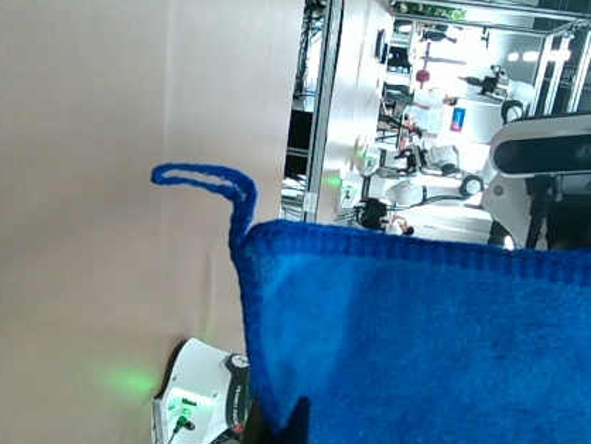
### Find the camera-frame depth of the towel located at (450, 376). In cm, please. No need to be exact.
~16 centimeters.

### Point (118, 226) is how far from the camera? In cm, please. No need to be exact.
~71 centimeters.

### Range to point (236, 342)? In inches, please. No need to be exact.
~54 inches.

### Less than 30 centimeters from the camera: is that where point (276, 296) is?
Yes.

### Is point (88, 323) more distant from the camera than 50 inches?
No.

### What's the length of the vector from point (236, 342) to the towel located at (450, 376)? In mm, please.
~1249 millimeters.

